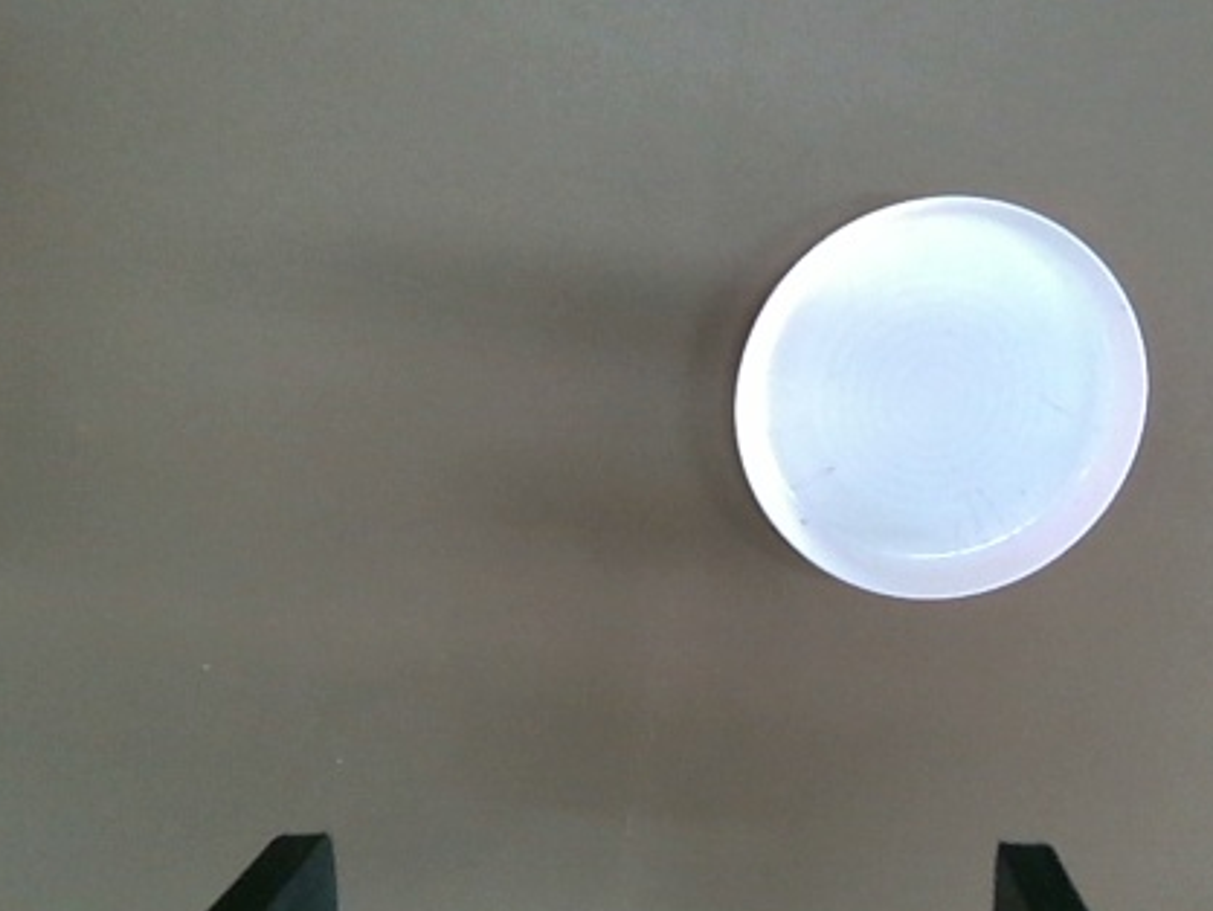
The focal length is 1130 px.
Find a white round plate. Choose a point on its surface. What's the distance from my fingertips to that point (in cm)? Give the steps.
Where the fingertips would meet: pixel (676, 868), depth ≈ 16.4 cm
White round plate: pixel (947, 369), depth ≈ 50.6 cm
Ahead = object depth − fingertip depth = 50.6 − 16.4 = 34.2 cm
Right of the fingertips ≈ 9.9 cm
Down from the fingertips ≈ -10.0 cm
Total distance = √(ahead² + right² + down²) = √(34.2² + 9.9² + (-10.0)²) = 37.0 cm
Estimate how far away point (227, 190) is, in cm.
47.2
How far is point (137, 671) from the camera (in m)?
0.54
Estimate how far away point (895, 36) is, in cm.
46.6
